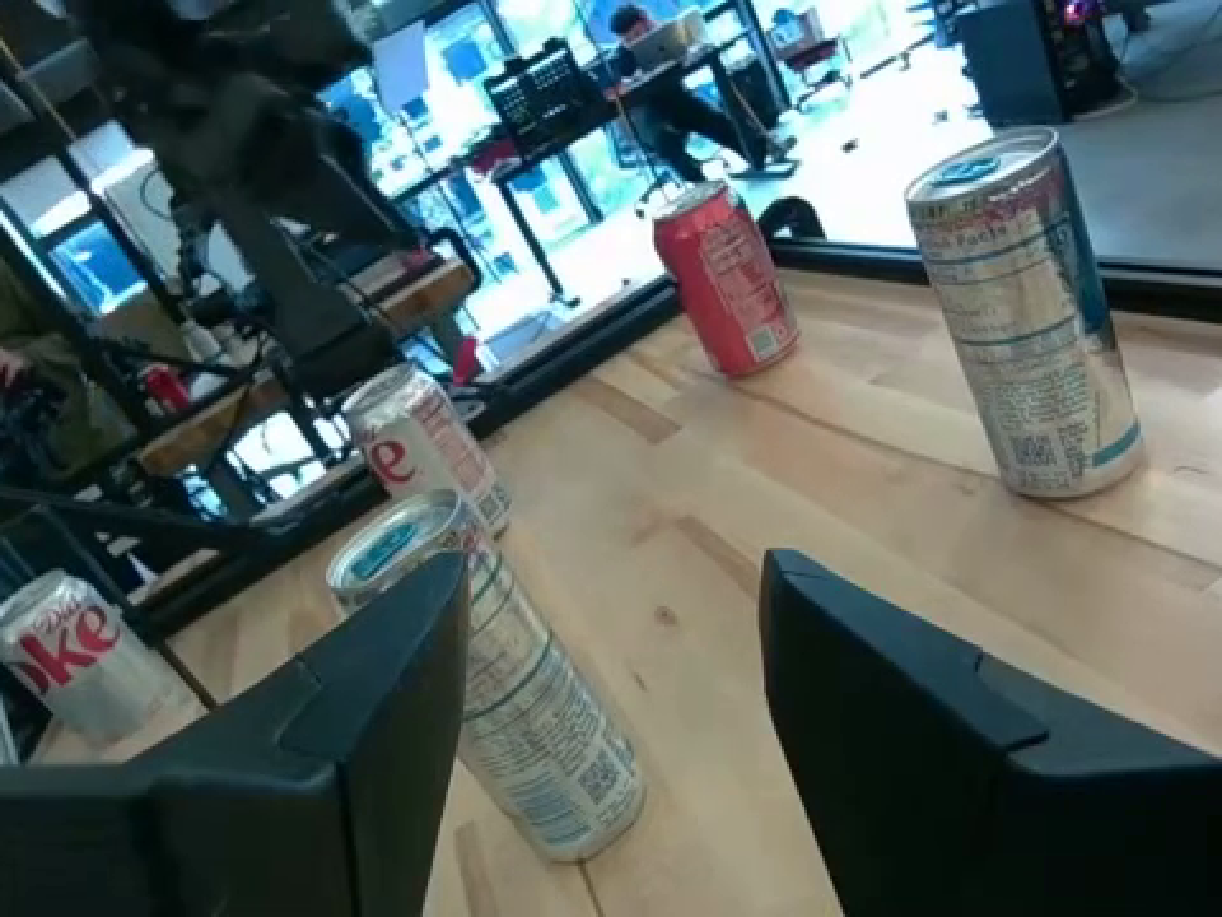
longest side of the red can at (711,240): 12.5 cm
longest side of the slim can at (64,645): 11.1 cm
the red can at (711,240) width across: 6.3 cm
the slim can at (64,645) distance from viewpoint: 49.5 cm
